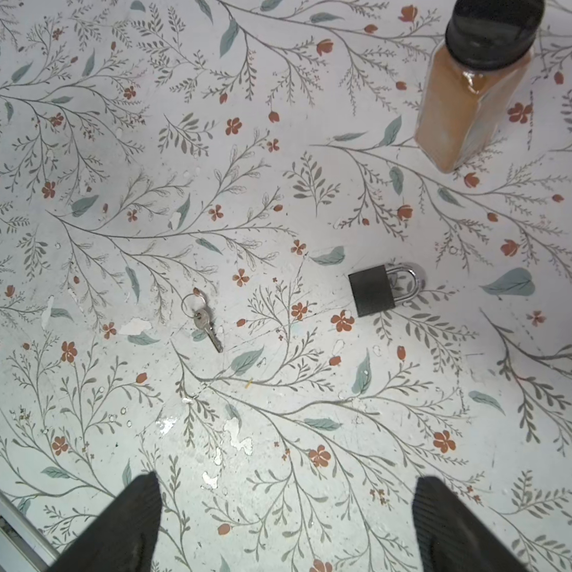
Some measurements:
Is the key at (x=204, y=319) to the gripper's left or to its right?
Left, that's it.
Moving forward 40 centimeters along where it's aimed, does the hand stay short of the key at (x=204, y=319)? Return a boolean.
false
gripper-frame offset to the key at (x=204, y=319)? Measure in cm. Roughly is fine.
The TCP reaches the key at (x=204, y=319) after a tool-frame translation of 7 centimeters to the left, 6 centimeters down and 19 centimeters forward.
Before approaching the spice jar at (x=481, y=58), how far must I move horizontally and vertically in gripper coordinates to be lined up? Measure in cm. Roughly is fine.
The alignment correction needed for the spice jar at (x=481, y=58) in gripper coordinates is 10 centimeters to the right and 11 centimeters up.
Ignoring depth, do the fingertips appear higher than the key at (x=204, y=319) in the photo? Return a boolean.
False.
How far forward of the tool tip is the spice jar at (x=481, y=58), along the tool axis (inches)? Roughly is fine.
The spice jar at (x=481, y=58) is 6 inches ahead.
